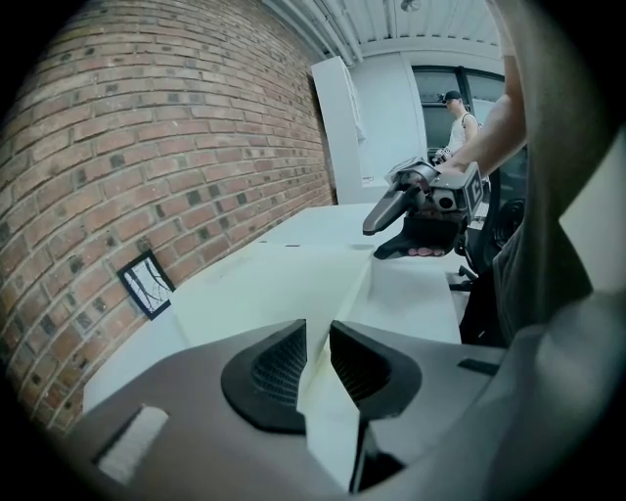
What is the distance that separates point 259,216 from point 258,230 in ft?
0.203

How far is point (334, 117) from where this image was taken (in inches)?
38.24

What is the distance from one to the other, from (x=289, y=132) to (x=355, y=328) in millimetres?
1025

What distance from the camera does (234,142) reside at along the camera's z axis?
46.9cm

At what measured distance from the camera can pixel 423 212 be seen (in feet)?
0.630

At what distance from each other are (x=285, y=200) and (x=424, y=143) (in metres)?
2.150

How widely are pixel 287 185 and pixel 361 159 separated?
4.395ft

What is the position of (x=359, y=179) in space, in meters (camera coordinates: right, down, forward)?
(0.378, -0.585, 1.162)

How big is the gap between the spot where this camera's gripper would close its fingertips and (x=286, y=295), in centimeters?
5.6

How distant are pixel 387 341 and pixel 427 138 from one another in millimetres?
2413

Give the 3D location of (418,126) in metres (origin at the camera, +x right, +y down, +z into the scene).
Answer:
(1.389, -1.642, 1.406)

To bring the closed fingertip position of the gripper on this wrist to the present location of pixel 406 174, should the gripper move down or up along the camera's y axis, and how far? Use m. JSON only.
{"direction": "up", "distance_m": 0.169}

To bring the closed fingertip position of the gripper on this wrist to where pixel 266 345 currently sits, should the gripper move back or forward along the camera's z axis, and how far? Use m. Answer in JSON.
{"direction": "back", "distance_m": 0.040}

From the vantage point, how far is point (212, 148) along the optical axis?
39.9 cm

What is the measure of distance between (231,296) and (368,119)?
2546 millimetres

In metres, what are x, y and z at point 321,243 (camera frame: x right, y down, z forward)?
(0.019, -0.016, 0.441)

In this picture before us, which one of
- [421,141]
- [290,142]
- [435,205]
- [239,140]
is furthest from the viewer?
[421,141]

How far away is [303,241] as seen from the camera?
0.478m

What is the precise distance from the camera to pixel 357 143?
101.9cm

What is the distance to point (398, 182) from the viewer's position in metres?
0.207

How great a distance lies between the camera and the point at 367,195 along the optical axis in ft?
3.937

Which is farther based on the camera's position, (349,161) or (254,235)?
(349,161)

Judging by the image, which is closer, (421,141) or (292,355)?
(292,355)

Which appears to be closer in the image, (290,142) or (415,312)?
(415,312)

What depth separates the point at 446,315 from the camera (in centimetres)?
15.8

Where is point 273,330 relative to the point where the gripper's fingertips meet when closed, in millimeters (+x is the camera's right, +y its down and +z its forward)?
(-36, 1, -21)

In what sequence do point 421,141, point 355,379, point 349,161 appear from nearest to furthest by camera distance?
point 355,379 < point 349,161 < point 421,141
